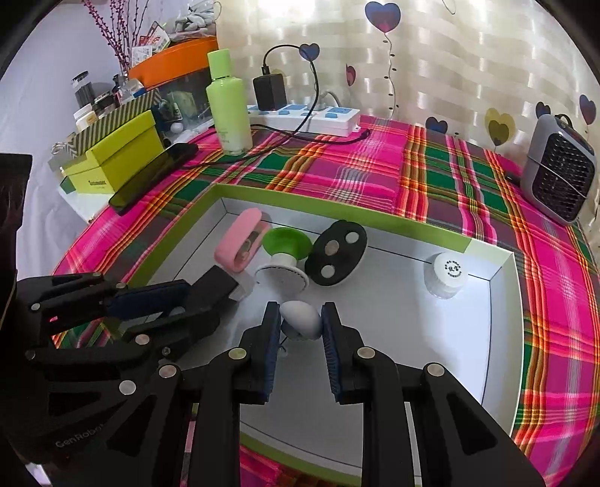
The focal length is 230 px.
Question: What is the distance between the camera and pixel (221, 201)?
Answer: 195 mm

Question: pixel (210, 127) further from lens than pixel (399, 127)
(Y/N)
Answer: Y

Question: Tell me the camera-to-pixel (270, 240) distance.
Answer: 145 mm

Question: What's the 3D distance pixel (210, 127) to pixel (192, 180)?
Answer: 238 mm

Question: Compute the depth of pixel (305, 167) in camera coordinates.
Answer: 242 mm

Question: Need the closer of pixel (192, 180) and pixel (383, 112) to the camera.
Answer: pixel (192, 180)

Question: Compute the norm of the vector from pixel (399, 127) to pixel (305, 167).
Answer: 214 mm

